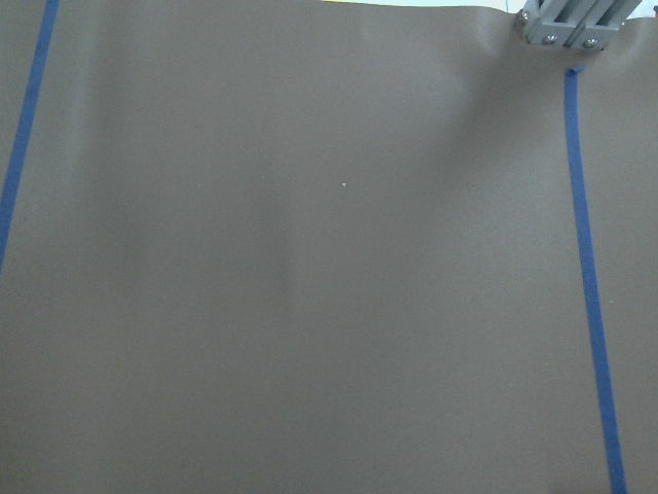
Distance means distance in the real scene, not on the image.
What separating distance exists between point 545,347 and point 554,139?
0.155m

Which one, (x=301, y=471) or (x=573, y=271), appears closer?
(x=301, y=471)

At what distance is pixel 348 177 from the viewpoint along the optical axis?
340 millimetres

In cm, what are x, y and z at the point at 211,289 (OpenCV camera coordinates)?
(-7.8, 2.7, 31.5)

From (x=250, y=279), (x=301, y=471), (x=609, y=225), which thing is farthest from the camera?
(x=609, y=225)

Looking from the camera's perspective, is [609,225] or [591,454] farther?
[609,225]

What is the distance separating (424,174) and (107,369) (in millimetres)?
249

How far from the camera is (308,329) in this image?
31.2 cm

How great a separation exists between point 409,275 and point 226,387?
0.140 meters

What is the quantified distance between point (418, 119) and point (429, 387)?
191 millimetres

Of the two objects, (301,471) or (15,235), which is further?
(15,235)

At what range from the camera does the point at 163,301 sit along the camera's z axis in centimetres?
31.2

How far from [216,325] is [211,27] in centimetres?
22.9

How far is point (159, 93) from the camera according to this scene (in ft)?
1.151

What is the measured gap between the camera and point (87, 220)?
0.324m

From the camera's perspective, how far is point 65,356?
30.0 cm

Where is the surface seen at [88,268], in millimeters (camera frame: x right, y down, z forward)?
(-159, 13, 315)

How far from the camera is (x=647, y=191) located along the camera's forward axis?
0.349 meters

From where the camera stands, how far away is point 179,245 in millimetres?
322

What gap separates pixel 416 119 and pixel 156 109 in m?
0.191

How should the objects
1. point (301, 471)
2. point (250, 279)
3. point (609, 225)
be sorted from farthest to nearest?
point (609, 225) > point (250, 279) > point (301, 471)

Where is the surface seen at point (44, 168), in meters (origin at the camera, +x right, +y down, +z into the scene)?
(-0.198, -0.056, 0.332)

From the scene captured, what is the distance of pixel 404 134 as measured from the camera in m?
0.352
